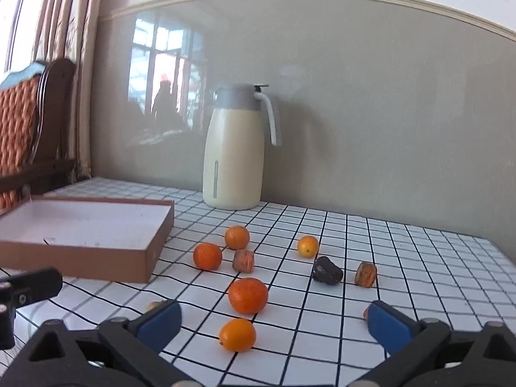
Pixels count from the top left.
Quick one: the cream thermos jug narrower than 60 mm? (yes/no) no
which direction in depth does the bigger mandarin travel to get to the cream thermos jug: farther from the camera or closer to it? farther
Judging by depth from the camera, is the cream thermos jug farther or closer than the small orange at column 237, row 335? farther
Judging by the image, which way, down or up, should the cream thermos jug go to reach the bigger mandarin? down
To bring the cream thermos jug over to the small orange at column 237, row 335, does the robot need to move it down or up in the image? down
